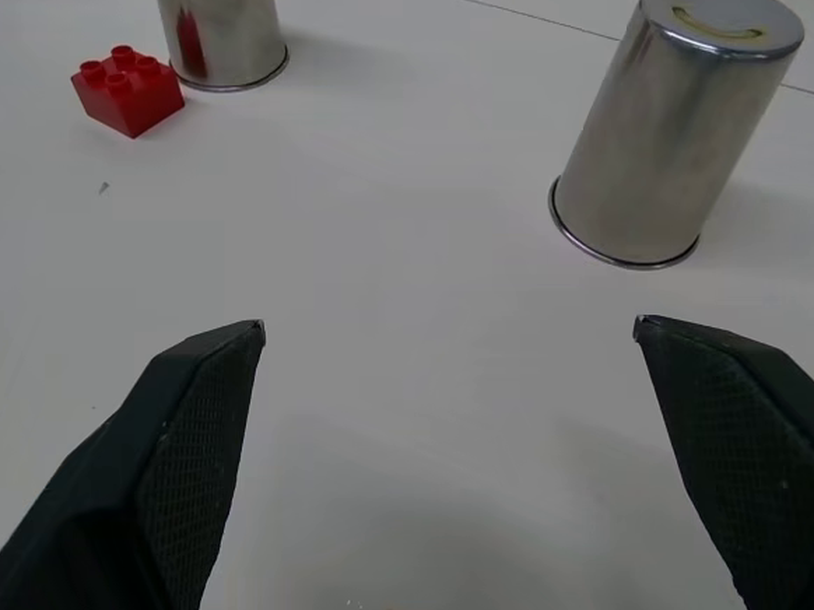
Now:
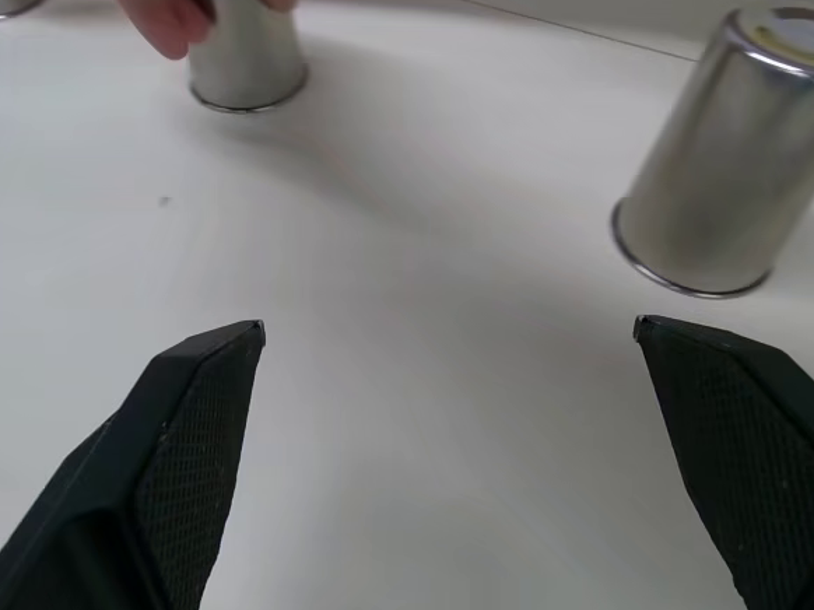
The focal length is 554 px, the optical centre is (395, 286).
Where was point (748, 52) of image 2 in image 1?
[665, 31]
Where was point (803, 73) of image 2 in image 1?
[715, 50]
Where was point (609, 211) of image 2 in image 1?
[548, 190]
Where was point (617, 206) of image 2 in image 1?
[555, 184]
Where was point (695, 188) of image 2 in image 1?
[624, 163]
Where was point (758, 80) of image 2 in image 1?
[676, 58]
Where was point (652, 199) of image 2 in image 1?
[586, 176]
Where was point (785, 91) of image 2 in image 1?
[700, 68]
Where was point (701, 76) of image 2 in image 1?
[625, 55]
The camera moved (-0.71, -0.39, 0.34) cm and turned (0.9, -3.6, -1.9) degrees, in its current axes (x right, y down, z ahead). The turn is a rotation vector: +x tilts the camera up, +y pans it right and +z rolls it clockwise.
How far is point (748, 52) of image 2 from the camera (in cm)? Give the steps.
Same point in image 1: (665, 31)
Lens distortion: small
With the camera's turn undone = (665, 31) rotated by (-0.9, 3.6, 1.9) degrees = (716, 43)
Disparity in x = 716 - 748 = -32 px
Pixels from centre = 716 - 395 = 321 px
Depth = (focal length × move right - pixels from centre × move ahead) / disparity = (554 × (-0.71) - 321 × 0.34) / (-32) = (-393.34 - 109.14) / (-32) = -502.48 / (-32) = 15.7 cm
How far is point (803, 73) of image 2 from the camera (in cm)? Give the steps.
Same point in image 1: (715, 50)
Lens distortion: small
With the camera's turn undone = (715, 50) rotated by (-0.9, 3.6, 1.9) degrees = (769, 63)
Disparity in x = 769 - 803 = -34 px
Pixels from centre = 769 - 395 = 374 px
Depth = (focal length × move right - pixels from centre × move ahead) / disparity = (554 × (-0.71) - 374 × 0.34) / (-34) = (-393.34 - 127.16) / (-34) = -520.5 / (-34) = 15.3 cm
